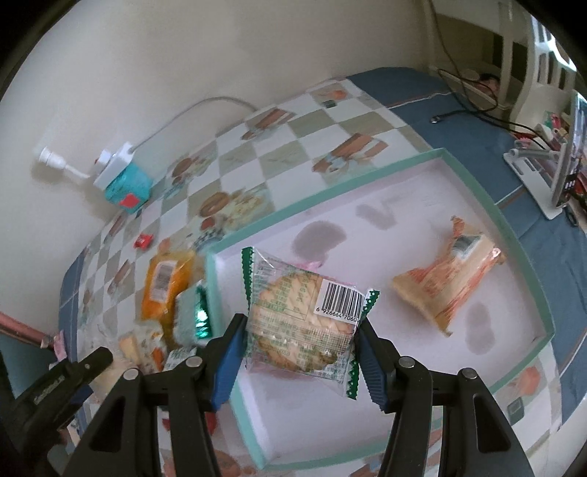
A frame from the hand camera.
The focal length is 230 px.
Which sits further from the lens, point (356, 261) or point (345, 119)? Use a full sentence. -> Of the pair point (345, 119) and point (356, 261), the one farther out is point (345, 119).
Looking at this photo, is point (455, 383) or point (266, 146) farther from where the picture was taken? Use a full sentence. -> In terms of distance to the camera, between point (455, 383) and point (266, 146) the larger belongs to point (266, 146).
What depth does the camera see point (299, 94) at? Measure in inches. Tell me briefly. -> In camera coordinates, point (299, 94) has a depth of 14.0 inches.
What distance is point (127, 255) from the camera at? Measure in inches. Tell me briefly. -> Point (127, 255) has a depth from the camera of 13.4 inches.
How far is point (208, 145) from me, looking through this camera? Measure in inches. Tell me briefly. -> The range from the camera to point (208, 145) is 15.0 inches.
